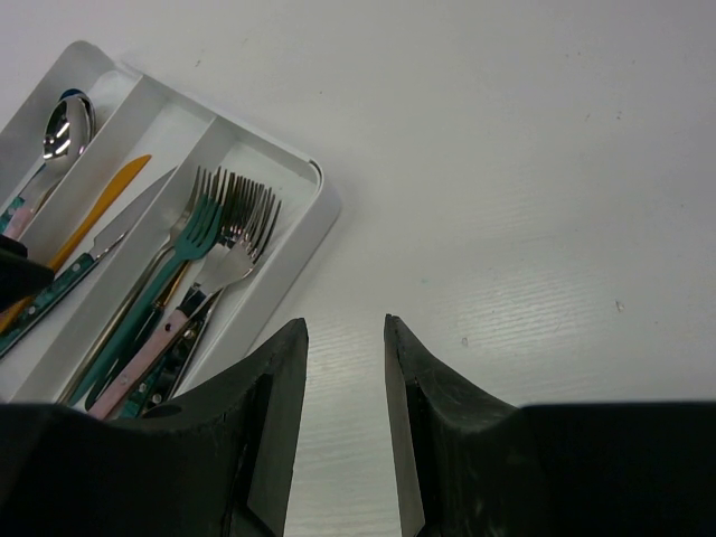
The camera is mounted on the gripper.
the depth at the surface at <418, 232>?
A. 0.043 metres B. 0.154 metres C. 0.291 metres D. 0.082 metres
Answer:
C
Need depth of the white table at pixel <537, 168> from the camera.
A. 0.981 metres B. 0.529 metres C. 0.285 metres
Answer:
C
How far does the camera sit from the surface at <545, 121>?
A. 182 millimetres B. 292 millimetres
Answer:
B
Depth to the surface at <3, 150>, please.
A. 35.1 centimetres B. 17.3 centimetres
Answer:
A
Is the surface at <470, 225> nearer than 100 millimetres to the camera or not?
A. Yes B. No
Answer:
B
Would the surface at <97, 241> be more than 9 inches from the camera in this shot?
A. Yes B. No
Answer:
A
